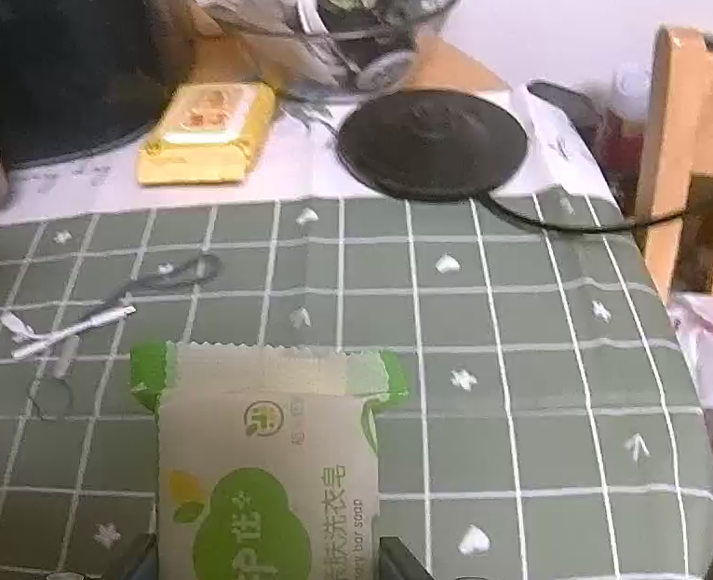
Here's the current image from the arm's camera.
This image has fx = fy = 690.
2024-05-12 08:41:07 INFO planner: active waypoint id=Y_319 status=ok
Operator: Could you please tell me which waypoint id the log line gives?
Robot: The log line gives the waypoint id as Y_319.
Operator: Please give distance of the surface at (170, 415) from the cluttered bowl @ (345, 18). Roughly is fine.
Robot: 18 inches
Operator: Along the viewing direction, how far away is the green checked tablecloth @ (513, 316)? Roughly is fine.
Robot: 17 inches
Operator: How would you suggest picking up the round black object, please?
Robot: Grip it gently by its rim and take care not to tug the attached cable.
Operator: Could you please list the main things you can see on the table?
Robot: Soap packet, yellow pack, black disc, clear bowl, white stick with a cord
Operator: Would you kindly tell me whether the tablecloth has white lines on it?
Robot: Yes, it does.
